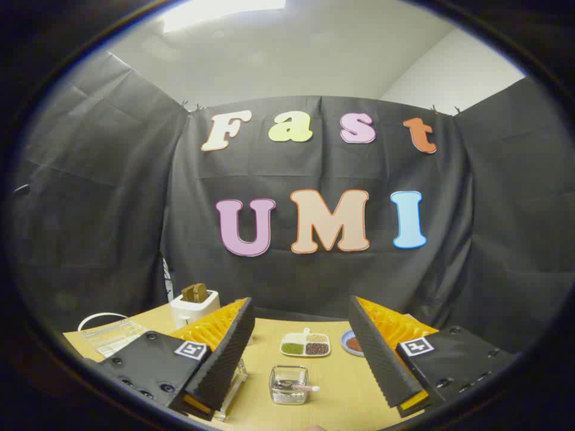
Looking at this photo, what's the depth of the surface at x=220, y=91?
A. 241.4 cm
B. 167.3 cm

B

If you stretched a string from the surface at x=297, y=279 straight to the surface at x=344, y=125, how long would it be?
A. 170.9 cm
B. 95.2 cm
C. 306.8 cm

B

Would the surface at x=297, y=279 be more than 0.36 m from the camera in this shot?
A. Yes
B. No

A

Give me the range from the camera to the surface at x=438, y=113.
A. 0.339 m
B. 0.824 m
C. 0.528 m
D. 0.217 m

B

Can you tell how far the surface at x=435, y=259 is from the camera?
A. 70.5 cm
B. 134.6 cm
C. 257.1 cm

A

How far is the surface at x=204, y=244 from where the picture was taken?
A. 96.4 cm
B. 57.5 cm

A

